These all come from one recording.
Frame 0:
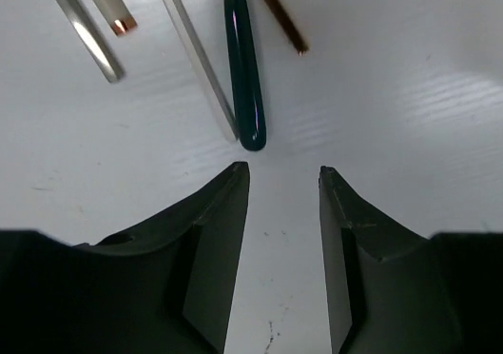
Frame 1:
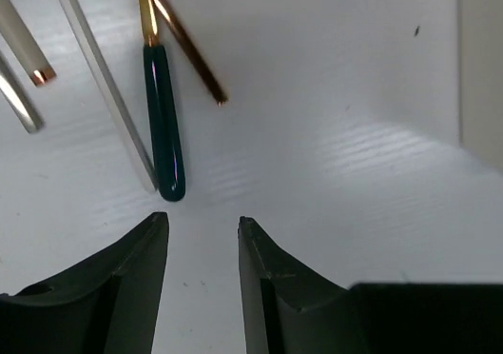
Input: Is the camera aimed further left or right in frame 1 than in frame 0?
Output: right
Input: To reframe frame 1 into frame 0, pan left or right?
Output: left
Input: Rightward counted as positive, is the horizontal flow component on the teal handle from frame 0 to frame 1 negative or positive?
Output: negative
